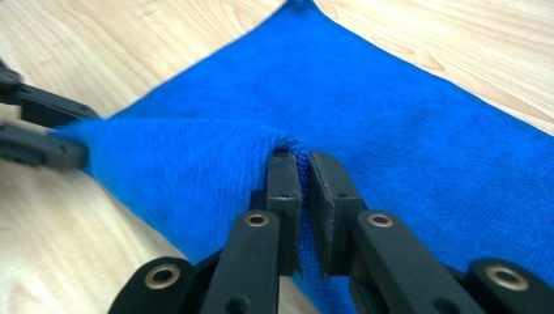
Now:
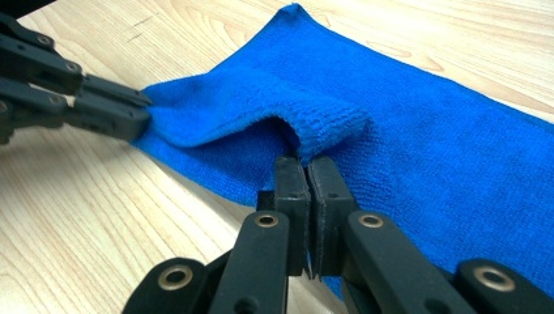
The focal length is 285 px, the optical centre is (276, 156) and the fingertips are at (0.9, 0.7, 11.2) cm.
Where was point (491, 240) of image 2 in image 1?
[467, 232]
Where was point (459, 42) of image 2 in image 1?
[462, 44]
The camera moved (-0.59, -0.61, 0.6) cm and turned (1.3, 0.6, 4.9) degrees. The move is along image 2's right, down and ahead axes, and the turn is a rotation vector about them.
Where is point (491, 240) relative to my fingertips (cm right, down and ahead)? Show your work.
Match in image 1: (467, 232)
Lens distortion: small
Corrected for the turn = (467, 232) rotated by (-1.3, -0.6, -4.9) degrees = (470, 222)
Shift in x = 470 − 491 = -21 px
Pixels from centre = 470 − 276 = 194 px
Depth = (focal length × move right − pixels from centre × move ahead) / shift = (285 × (-0.59) − 194 × 0.6) / (-21) = (-168.15 − 116.4) / (-21) = -284.55 / (-21) = 13.6 cm
Right of the camera = (x − centre x) × depth / focal length = (491 − 276) × 13.6 / 285 = 10.3 cm
Down from the camera = (y − centre y) × depth / focal length = (240 − 156) × 13.6 / 285 = 4.0 cm
Offset = (right, down, depth) − fingertips = (10.3, 4.0, 13.6) − (0.9, 0.7, 11.2) = (9.4, 3.3, 2.4) cm
Would the fingertips close on that exact spot? no
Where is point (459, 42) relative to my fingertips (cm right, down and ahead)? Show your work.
Match in image 1: (462, 44)
Lens distortion: small
Corrected for the turn = (462, 44) rotated by (-1.3, -0.6, -4.9) degrees = (446, 37)
Shift in x = 446 − 459 = -13 px
Pixels from centre = 446 − 276 = 170 px
Depth = (focal length × move right − pixels from centre × move ahead) / shift = (285 × (-0.59) − 170 × 0.6) / (-13) = (-168.15 − 102) / (-13) = -270.15 / (-13) = 20.8 cm
Right of the camera ≈ 13.5 cm
Down from the camera ≈ -8.4 cm
Offset = (right, down, depth) − fingertips = (13.5, -8.4, 20.8) − (0.9, 0.7, 11.2) = (12.6, -9.1, 9.6) cm
Would the fingertips close on that exact spot? no
